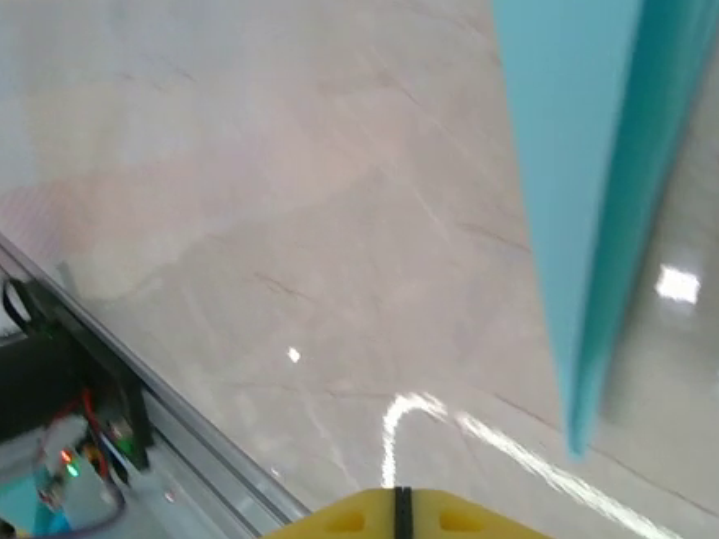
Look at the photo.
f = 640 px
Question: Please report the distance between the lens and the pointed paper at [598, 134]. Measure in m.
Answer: ~0.105 m

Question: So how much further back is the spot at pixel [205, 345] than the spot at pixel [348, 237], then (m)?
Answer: ~0.103 m

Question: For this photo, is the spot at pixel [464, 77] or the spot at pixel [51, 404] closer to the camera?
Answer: the spot at pixel [464, 77]

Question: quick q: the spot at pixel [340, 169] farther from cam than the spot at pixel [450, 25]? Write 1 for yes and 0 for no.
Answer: 1

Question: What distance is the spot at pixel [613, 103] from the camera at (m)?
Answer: ~0.101 m

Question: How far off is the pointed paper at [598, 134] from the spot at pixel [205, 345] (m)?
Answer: ~0.204 m

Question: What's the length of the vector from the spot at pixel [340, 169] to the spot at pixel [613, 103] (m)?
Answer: ~0.076 m

